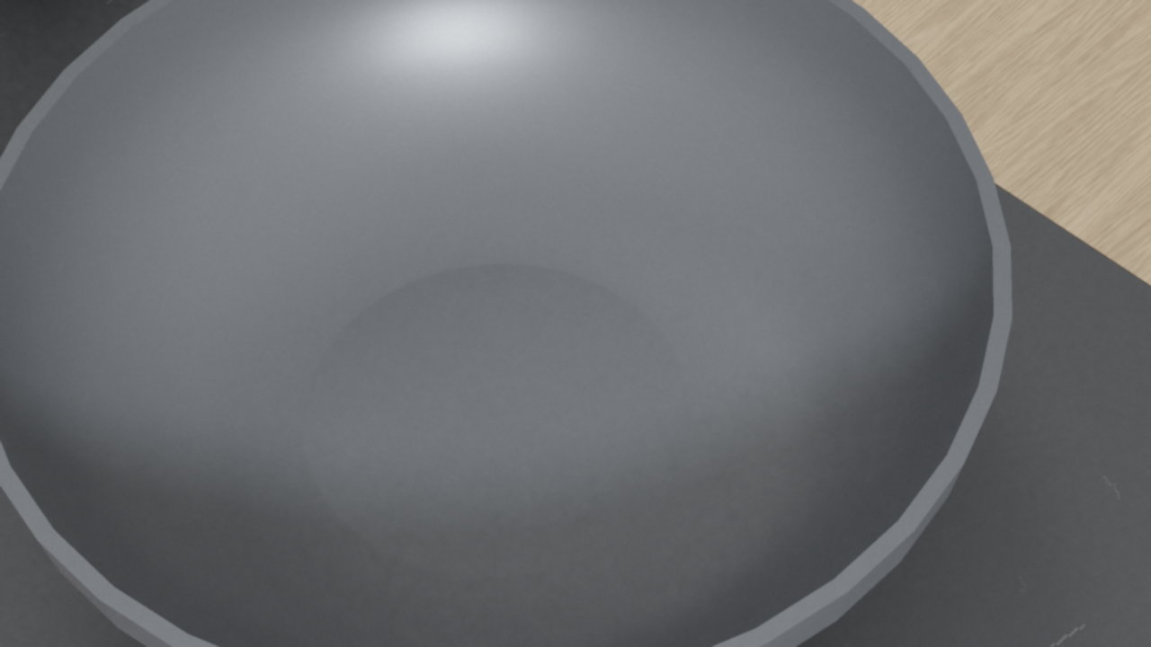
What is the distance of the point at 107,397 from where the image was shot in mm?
446

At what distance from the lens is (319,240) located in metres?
0.482

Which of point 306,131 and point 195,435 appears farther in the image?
point 306,131

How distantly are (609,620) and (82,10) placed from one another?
0.622 ft

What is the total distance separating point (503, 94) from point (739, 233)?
0.179 feet

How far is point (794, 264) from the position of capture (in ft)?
1.536

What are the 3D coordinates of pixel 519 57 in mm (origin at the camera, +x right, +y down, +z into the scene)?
(-11, -52, 490)

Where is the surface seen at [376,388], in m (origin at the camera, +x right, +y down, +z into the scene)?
(-0.037, 0.012, 0.463)

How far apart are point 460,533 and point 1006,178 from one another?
1.206 meters

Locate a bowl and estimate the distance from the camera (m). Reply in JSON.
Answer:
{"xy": [492, 320], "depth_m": 0.472}

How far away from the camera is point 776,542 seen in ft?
1.418

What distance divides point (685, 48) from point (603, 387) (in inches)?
2.73

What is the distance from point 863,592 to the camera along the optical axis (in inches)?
15.36

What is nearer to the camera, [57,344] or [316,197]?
[57,344]

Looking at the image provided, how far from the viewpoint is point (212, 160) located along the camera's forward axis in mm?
476

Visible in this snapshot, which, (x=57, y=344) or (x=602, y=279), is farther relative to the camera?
(x=602, y=279)

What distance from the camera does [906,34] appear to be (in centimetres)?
168.7

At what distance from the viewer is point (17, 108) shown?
0.515 meters
